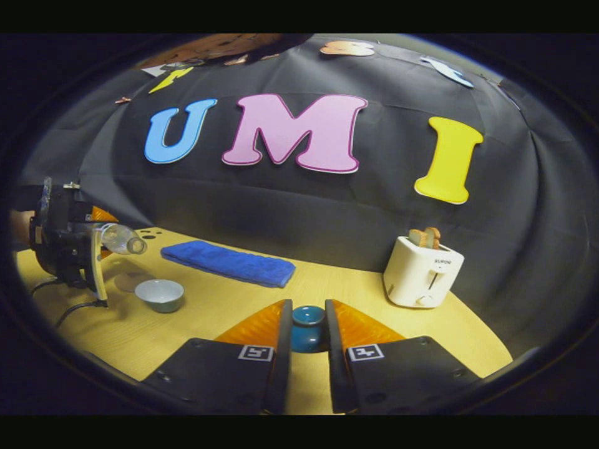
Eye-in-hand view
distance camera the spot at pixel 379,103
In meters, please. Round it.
0.44m
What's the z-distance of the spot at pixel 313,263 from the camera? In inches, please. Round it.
23in
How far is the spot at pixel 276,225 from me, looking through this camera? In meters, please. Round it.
0.58m
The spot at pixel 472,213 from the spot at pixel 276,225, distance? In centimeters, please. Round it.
59cm
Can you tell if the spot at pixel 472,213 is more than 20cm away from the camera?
Yes
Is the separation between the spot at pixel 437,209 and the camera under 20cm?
No
